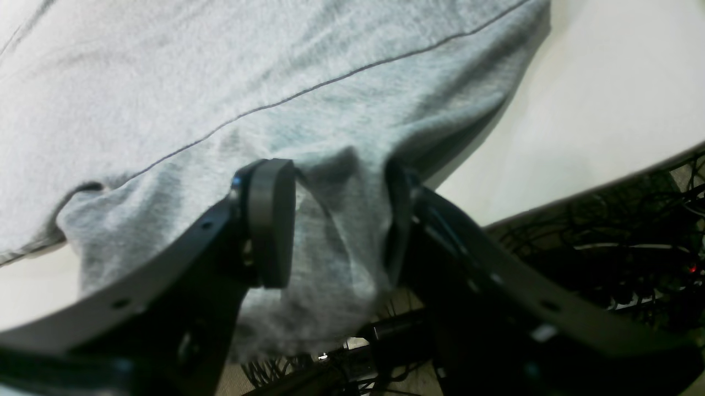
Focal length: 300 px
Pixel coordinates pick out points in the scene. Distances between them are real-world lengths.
Q1. Now find how far point (401, 16) is from point (525, 73). A rough figure will do.
A1. 60 mm

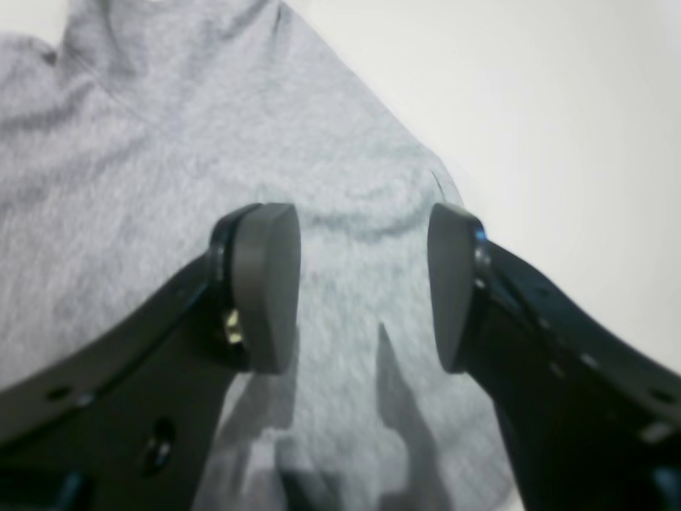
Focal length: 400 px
Q2. Now find how far point (43, 174) is from point (125, 17). A rough figure will do.
A2. 111 mm

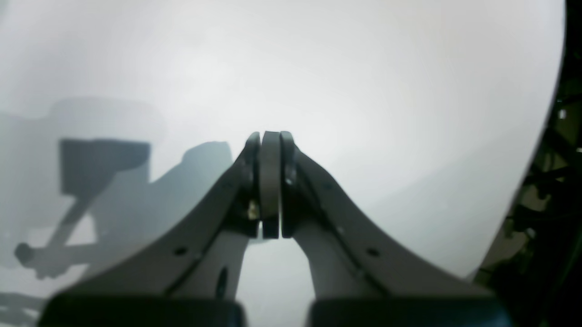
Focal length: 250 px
Q3. Now find how far point (161, 62) is from point (488, 219). A rough figure will do.
A3. 431 mm

